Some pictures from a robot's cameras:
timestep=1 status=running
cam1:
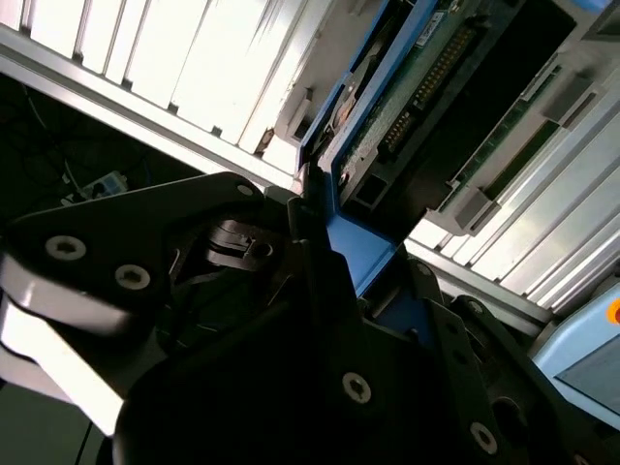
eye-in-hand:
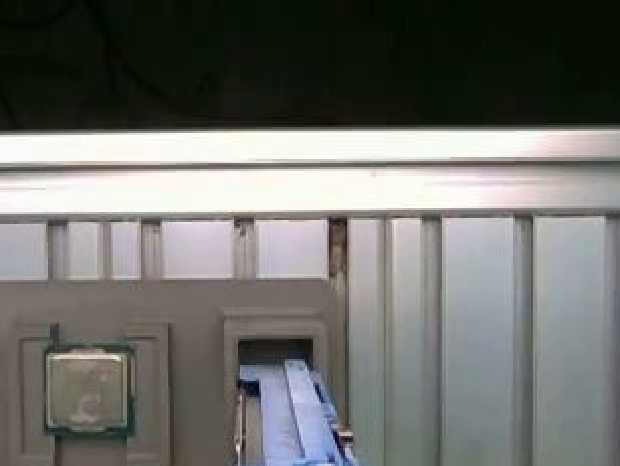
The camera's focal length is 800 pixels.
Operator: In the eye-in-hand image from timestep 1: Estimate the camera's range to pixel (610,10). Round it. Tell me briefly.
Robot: Somewhere near 122 cm.
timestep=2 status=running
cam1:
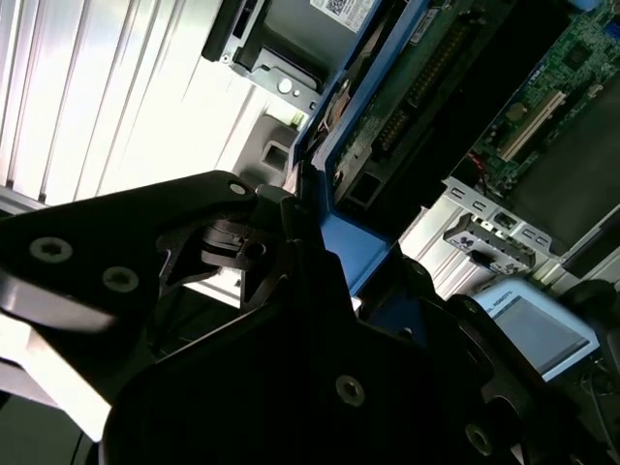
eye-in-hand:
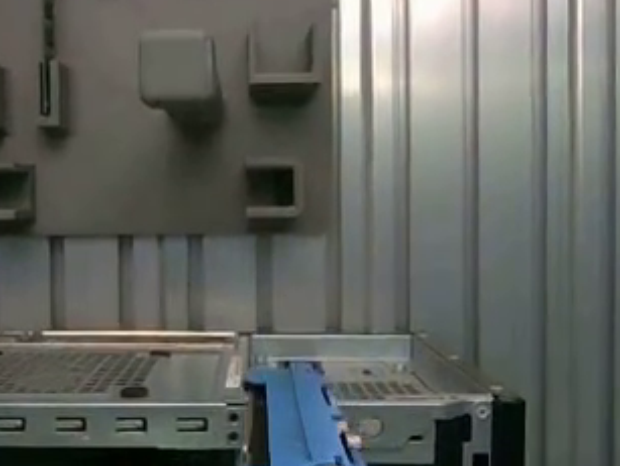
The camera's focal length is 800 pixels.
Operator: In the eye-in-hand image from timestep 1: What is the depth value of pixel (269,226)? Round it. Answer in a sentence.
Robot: The camera is 34 cm from pixel (269,226).
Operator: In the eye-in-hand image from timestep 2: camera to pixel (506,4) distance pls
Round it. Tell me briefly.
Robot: Close to 47 cm.
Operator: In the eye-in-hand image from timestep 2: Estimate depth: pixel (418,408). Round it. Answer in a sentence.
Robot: It's roughly 29 cm from the lens.
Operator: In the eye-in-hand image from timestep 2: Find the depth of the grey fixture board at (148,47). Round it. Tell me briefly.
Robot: Looks like 31 cm.
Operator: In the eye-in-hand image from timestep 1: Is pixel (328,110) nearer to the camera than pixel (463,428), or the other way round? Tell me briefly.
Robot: Pixel (463,428), it seems.
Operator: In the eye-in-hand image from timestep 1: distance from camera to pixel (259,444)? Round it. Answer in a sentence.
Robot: That's 19 cm.
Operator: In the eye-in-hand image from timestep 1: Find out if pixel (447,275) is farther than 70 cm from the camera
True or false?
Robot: False
